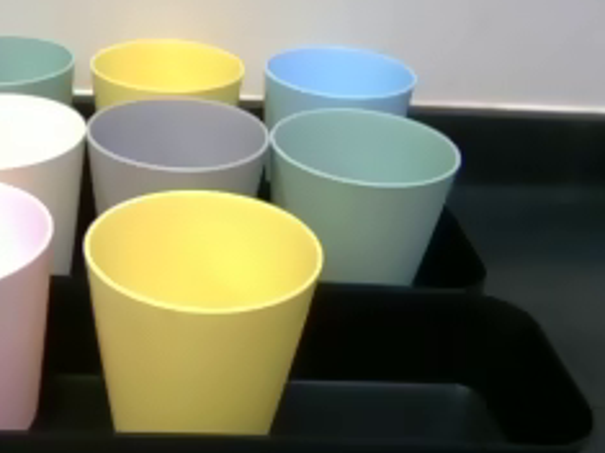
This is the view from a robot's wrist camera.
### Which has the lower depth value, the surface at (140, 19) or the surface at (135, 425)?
The surface at (135, 425)

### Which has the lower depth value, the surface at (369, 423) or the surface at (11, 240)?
The surface at (11, 240)

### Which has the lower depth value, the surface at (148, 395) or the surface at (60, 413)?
The surface at (148, 395)

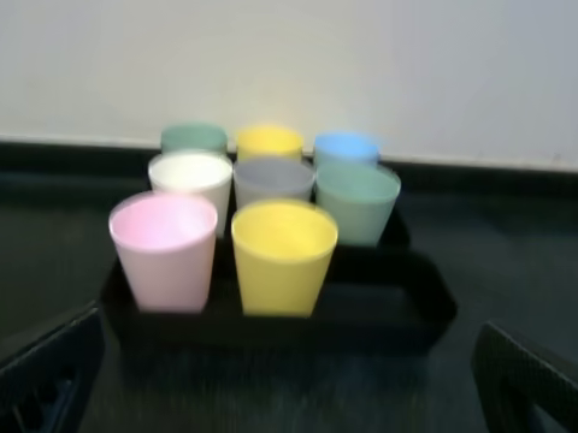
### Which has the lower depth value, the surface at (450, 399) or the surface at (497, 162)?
The surface at (450, 399)

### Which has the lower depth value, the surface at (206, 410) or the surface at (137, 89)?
The surface at (206, 410)

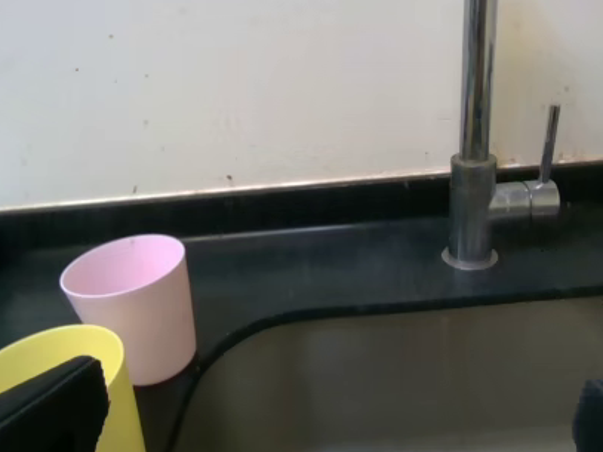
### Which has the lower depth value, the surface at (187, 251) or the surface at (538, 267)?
The surface at (538, 267)

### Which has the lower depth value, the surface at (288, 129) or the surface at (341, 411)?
The surface at (341, 411)

